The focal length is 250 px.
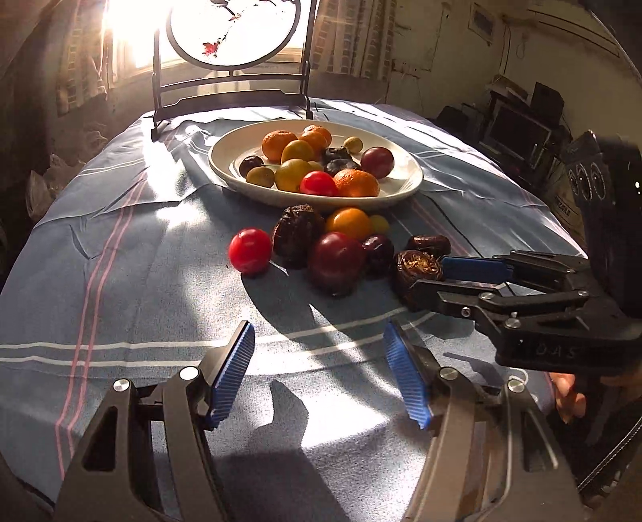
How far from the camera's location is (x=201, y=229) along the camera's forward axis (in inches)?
7.95

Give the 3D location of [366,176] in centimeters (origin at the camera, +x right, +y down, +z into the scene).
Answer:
(4.3, -7.9, 20.9)

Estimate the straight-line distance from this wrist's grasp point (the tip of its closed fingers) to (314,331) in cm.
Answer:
1.9

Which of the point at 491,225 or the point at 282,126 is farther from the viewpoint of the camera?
the point at 282,126

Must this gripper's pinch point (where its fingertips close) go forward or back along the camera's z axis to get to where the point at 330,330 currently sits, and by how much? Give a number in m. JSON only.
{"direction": "forward", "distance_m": 0.020}

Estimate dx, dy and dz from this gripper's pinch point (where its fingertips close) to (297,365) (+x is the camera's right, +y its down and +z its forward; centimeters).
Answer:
(-1.2, 2.2, 0.0)

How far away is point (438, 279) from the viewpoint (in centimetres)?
16.0

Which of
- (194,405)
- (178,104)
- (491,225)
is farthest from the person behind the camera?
(178,104)

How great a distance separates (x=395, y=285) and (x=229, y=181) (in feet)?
0.537

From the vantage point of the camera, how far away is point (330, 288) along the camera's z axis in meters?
0.157

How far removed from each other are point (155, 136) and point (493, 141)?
1.835 metres

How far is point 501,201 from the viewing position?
33.6 cm

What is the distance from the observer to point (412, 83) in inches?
44.13

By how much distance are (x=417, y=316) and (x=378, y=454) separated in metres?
0.103

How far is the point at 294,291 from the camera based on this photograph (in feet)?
0.550

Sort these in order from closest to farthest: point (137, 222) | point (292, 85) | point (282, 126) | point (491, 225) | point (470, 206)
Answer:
1. point (137, 222)
2. point (491, 225)
3. point (470, 206)
4. point (282, 126)
5. point (292, 85)

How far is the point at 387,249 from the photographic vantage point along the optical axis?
0.174 meters

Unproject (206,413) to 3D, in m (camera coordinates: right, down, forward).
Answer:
(-0.035, 0.047, 0.061)

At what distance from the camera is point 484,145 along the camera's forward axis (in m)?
1.003

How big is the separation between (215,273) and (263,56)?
0.541m

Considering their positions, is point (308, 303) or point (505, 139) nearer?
point (308, 303)

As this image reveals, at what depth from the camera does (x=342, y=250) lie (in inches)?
6.01

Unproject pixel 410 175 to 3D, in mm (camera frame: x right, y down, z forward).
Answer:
(113, -108, 276)

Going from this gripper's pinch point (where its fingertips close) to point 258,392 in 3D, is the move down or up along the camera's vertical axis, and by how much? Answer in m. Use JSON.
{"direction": "down", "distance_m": 0.033}

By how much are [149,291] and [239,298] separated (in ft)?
0.233

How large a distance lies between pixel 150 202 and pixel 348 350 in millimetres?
251

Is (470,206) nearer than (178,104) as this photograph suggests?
Yes
